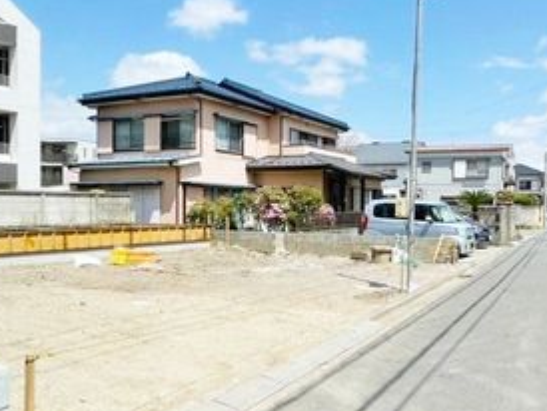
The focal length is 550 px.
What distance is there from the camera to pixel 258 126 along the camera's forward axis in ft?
90.2

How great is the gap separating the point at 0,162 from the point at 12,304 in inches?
691

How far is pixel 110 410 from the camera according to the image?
4778mm

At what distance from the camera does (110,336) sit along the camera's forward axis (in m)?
7.38

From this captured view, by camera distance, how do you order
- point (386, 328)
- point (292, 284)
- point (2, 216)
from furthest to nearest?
point (2, 216)
point (292, 284)
point (386, 328)

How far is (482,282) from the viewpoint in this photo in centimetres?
1215

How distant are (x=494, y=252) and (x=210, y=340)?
1588 centimetres

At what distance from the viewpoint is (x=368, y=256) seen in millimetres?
16503

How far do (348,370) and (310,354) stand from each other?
0.67 m

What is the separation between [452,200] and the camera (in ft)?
137

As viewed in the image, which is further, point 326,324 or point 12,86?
point 12,86

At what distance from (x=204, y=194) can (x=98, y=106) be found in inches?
272

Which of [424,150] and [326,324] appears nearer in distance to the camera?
[326,324]

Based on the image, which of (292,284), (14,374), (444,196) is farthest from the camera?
(444,196)

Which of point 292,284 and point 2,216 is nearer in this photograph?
point 292,284

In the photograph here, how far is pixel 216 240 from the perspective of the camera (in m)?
20.1

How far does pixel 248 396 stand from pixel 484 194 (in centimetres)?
3847

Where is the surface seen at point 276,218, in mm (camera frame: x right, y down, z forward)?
(308, 489, 20004)

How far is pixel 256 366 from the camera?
232 inches

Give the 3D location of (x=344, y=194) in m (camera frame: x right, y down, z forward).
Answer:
(3.70, -0.51, 26.96)

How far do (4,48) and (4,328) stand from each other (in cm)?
2176

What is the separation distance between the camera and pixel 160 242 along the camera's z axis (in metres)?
18.6

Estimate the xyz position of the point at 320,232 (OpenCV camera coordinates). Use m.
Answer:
(1.77, 0.95, 18.96)
